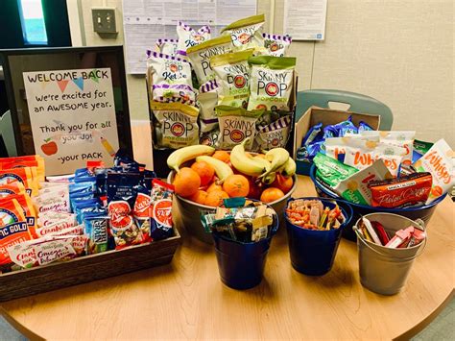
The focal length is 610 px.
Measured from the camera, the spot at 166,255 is 5 ft away.
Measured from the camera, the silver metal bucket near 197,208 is 5 ft away.
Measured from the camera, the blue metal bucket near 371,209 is 5 ft away.
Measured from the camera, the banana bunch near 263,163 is 6 ft away.
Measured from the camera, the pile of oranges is 5 ft away.
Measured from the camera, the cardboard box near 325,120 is 7 ft away.
